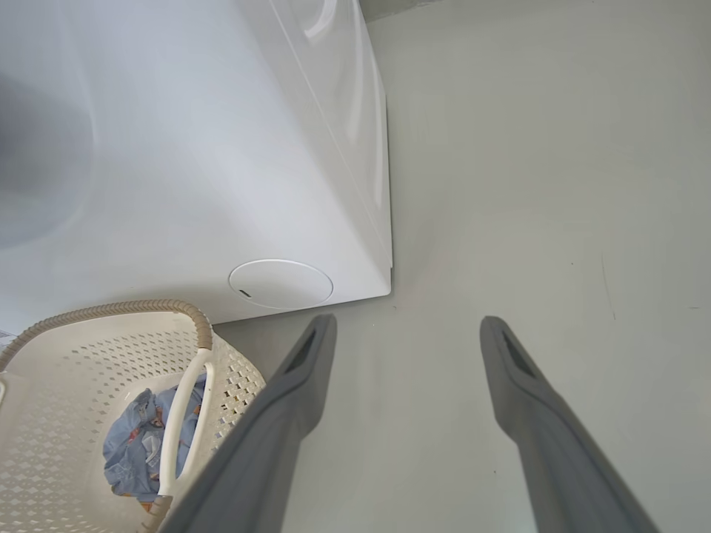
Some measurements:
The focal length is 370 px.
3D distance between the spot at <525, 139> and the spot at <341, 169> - 315 millimeters
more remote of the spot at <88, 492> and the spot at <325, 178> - the spot at <88, 492>
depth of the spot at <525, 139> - 472 millimeters
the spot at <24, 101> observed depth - 226 millimeters
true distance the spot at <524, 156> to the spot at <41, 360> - 634 millimeters
